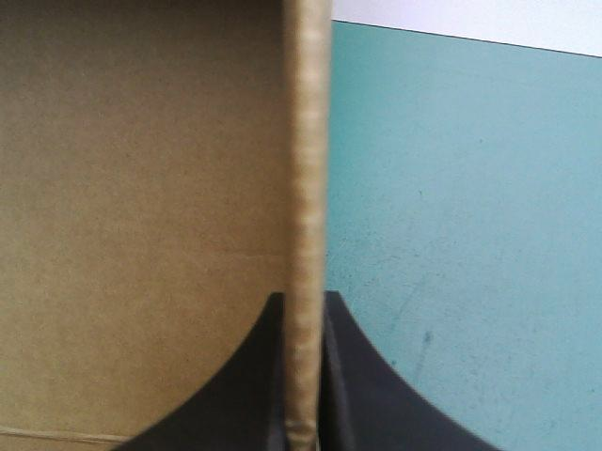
> Is distance camera to the surface at (401, 24) smaller than 50 in?
Yes.
> Is distance camera to the surface at (480, 94) smaller than 13 in?
No.
> Is distance camera to the surface at (547, 380) smaller than 28 in?
Yes.
